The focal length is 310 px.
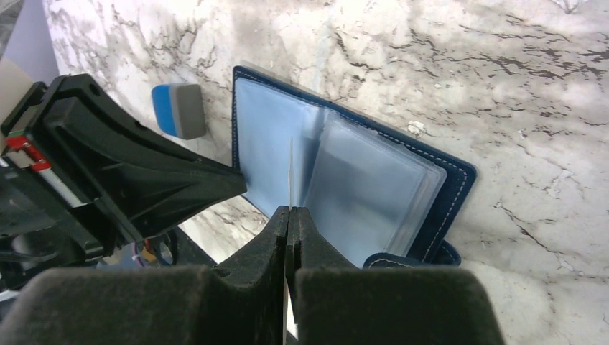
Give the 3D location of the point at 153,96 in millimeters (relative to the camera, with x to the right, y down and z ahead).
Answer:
(-131, -67, 265)

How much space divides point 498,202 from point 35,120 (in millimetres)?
211

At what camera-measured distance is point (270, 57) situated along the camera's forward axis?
0.631 feet

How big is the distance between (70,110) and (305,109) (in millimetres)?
118

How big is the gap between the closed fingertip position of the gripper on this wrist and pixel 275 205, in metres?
0.07

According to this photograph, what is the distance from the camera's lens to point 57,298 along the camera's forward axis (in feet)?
0.10

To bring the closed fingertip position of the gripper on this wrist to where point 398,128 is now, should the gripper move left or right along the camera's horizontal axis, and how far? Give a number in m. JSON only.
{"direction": "right", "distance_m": 0.052}

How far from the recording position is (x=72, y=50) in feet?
1.40

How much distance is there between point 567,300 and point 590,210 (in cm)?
4.1

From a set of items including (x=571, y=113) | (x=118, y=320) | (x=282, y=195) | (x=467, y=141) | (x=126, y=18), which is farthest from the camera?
(x=126, y=18)

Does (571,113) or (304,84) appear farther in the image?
(304,84)

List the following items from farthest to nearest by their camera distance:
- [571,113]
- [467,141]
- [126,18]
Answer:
[126,18], [467,141], [571,113]

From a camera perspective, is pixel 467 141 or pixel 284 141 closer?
pixel 467 141

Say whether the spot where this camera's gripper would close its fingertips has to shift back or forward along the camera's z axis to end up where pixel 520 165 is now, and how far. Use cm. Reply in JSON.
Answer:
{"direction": "back", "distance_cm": 2.6}

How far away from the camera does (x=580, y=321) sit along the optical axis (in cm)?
12.6

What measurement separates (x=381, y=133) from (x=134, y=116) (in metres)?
0.31

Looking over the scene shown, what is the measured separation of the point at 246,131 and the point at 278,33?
65 millimetres

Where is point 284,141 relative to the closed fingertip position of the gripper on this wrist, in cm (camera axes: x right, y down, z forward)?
(-0.7, -3.8, 4.2)

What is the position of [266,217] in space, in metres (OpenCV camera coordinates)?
(-0.032, 0.034, 0.247)

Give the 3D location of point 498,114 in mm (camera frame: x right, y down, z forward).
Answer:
(77, -24, 123)

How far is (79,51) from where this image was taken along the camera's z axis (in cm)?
40.8

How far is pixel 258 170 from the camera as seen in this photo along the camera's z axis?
21.8 cm

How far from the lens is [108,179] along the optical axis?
0.18m

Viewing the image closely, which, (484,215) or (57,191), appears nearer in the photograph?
(484,215)

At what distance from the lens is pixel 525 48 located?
4.39 inches

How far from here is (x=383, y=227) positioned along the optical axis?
15.9 cm
